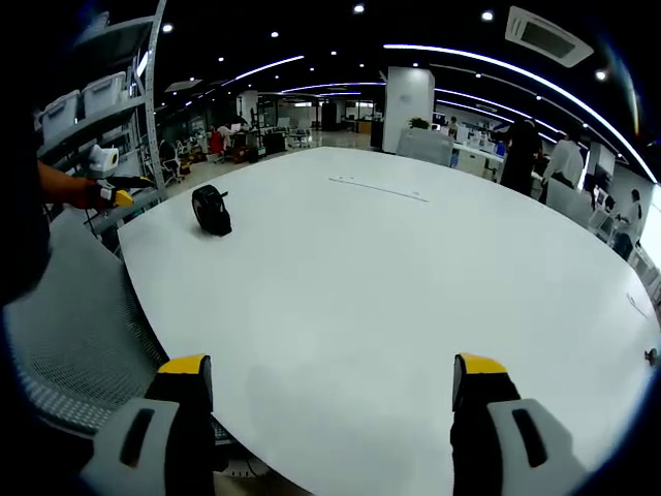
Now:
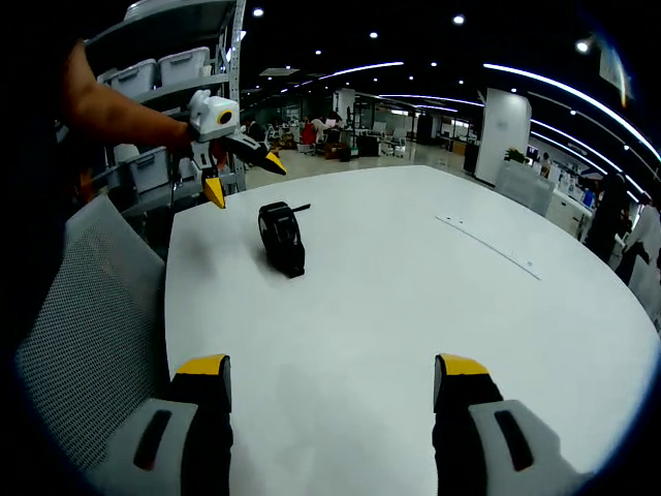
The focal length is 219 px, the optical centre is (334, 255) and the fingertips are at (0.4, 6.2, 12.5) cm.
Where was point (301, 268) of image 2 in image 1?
[229, 227]
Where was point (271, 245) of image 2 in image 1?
[204, 216]
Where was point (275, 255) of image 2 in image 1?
[208, 223]
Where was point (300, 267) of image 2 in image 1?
[228, 226]
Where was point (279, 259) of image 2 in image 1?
[211, 225]
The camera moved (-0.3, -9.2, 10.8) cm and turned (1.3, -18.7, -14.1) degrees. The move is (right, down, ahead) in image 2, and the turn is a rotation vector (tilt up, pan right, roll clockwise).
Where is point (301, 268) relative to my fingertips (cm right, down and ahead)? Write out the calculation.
In image 1: (229, 227)
Lens distortion: too large to triangulate
Estimated depth ≈ 30.6 cm
Right of the camera = (x − centre x) × depth / focal length = (301 − 334) × 30.6 / 219 = -4.6 cm
Down from the camera = (y − centre y) × depth / focal length = (268 − 255) × 30.6 / 219 = 1.8 cm
From the fingertips = (right, down, depth) − fingertips = (-4.6, 1.8, 30.6) − (0.4, 6.2, 12.5) = (-5.0, -4.4, 18.1) cm
Between the fingers? no
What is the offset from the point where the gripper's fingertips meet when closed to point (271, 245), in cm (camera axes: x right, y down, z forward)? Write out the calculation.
In image 1: (204, 216)
Lens distortion: too large to triangulate
Estimated depth ≈ 31.0 cm
Right of the camera ≈ -9.3 cm
Down from the camera ≈ -1.5 cm
From the fingertips = (right, down, depth) − fingertips = (-9.3, -1.5, 31.0) − (0.4, 6.2, 12.5) = (-9.7, -7.7, 18.5) cm
Between the fingers? no
